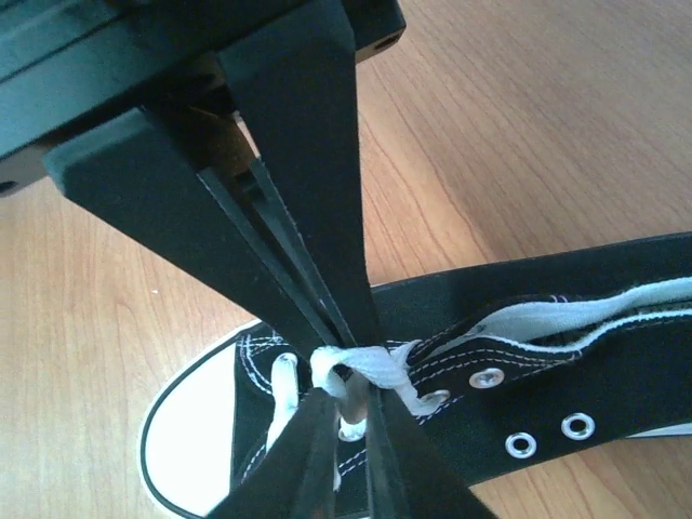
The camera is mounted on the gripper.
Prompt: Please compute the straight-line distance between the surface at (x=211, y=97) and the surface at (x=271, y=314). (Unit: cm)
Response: 4.5 centimetres.

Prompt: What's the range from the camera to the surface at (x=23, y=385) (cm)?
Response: 26.5 centimetres.

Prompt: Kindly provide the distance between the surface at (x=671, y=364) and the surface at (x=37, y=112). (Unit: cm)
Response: 15.7 centimetres.

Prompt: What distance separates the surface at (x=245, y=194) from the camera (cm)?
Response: 8.1 centimetres.

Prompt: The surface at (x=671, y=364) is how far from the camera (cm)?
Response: 11.8 centimetres.

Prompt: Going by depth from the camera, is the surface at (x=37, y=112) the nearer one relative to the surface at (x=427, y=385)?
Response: Yes.

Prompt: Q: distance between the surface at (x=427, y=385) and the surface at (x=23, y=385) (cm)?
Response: 27.1 centimetres.

